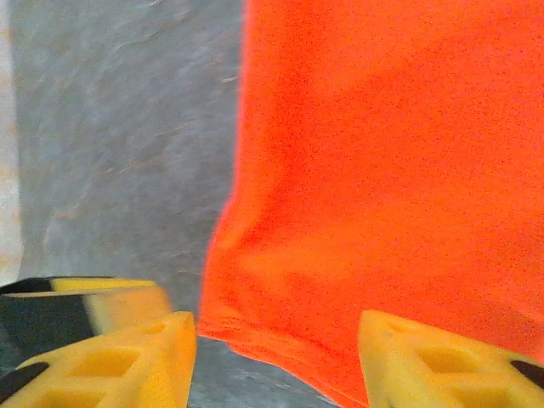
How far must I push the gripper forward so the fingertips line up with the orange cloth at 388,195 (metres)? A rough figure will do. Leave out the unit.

0.06

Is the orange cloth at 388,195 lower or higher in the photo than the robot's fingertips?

higher

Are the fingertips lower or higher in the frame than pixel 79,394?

higher

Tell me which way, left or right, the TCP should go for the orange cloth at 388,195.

right

